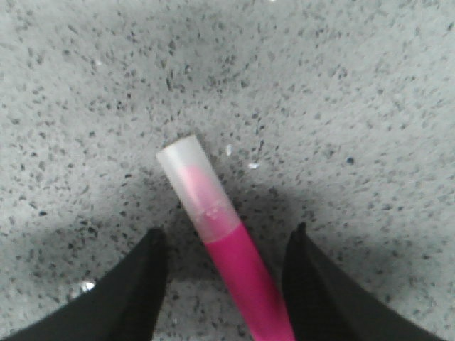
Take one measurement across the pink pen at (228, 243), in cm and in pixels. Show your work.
Actual size ~ 1.5 cm
Endpoints: (209, 254), (248, 234)
Size in pixels = sqrt((248 - 209)**2 + (254 - 234)**2) = 44 px
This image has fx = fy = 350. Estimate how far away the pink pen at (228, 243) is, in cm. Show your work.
Depth = focal length * actual size / size in pixels = 350 * 1.5 / 44 = 11.9 cm
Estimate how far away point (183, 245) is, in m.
0.13
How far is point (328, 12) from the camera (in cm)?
13.5
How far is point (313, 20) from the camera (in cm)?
13.4
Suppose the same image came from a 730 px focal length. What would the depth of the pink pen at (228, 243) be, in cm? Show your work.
Depth = focal length * actual size / size in pixels = 730 * 1.5 / 44 = 24.9 cm
